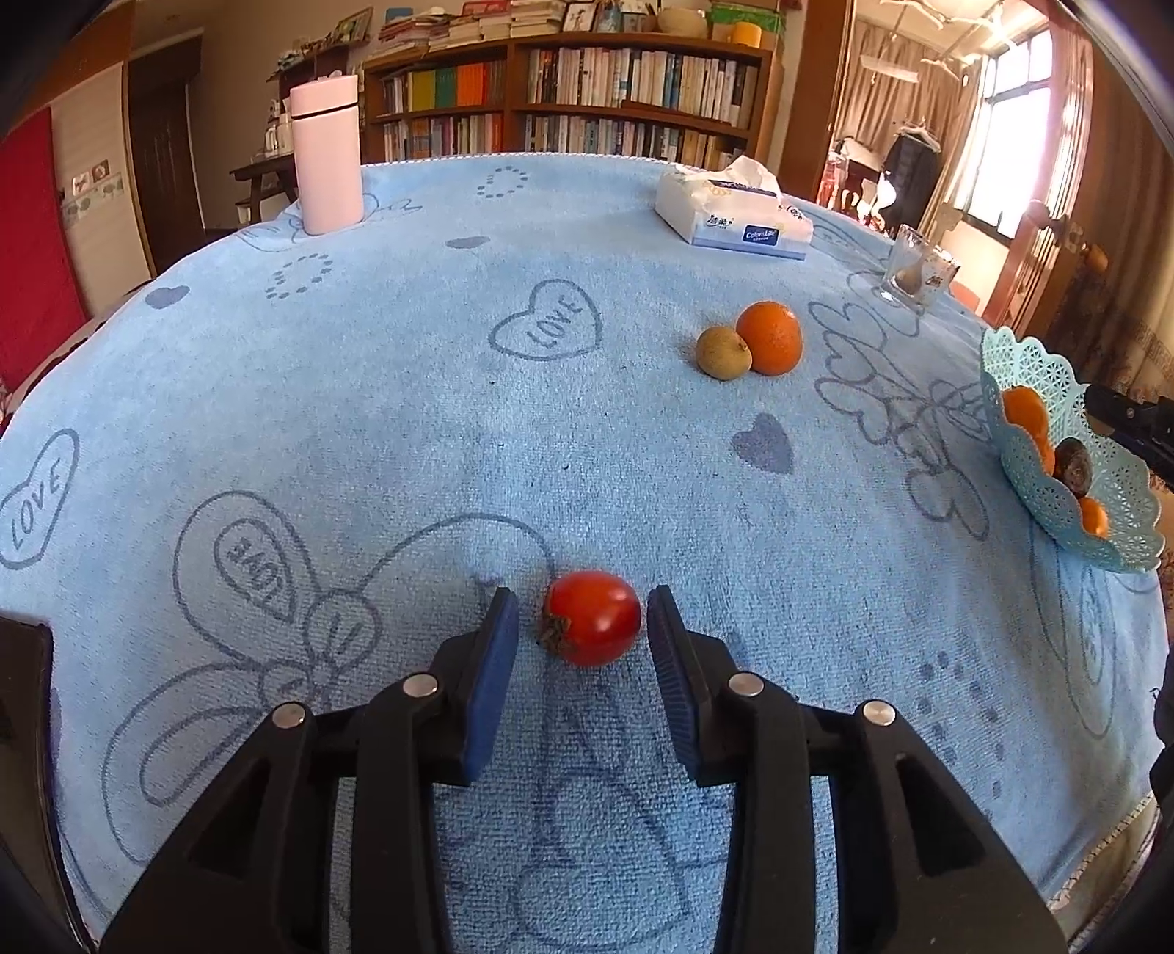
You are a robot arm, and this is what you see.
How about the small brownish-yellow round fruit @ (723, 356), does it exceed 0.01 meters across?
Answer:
yep
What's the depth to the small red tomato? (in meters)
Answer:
0.113 meters
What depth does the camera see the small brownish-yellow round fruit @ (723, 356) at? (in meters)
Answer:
0.202 meters
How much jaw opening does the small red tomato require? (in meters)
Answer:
0.026 meters
